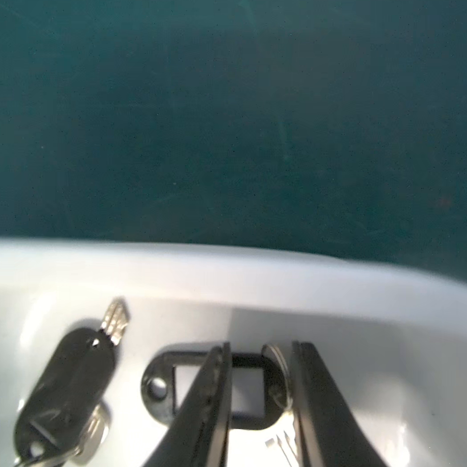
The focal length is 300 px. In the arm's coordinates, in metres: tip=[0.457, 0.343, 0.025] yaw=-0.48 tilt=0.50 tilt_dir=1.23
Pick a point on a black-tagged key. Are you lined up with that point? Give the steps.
Black-tagged key: pixel (70, 388)
Spot straight below the gripper: (256, 371)
Gap right in the image ≈ -0.059 m
Gap up in the image ≈ -0.005 m
Image right, in the arm's axes = (cos(yaw), sin(yaw)) = (cos(-0.48), sin(-0.48)) = (0.887, -0.462)
Image up, in the arm's axes = (-sin(yaw), cos(yaw)) = (0.462, 0.887)
Move = gap right × image right + gap up × image up = -0.059 × (0.887, -0.462) + (-0.005) × (0.462, 0.887) = (-0.055, 0.023) m
Target = tip + move = (0.457, 0.343) + (-0.055, 0.023) = (0.402, 0.366) m
Length of the move = √((-0.055)² + 0.023²) = 0.060 m
Lined up (within 0.02 m)? 0.060 ≥ 0.02, so no
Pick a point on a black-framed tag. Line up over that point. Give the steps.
Black-framed tag: pixel (166, 367)
Spot straight below the gripper: (256, 371)
Gap right in the image ≈ -0.030 m
Gap up in the image ≈ 0.000 m
Image right, in the arm's axes = (cos(yaw), sin(yaw)) = (cos(-0.48), sin(-0.48)) = (0.887, -0.462)
Image up, in the arm's axes = (-sin(yaw), cos(yaw)) = (0.462, 0.887)
Move = gap right × image right + gap up × image up = -0.030 × (0.887, -0.462) + 0.000 × (0.462, 0.887) = (-0.027, 0.014) m
Target = tip + move = (0.457, 0.343) + (-0.027, 0.014) = (0.430, 0.357) m
Length of the move = √((-0.027)² + 0.014²) = 0.030 m
Lined up before moving (within 0.02 m)? 0.030 ≥ 0.02, so no
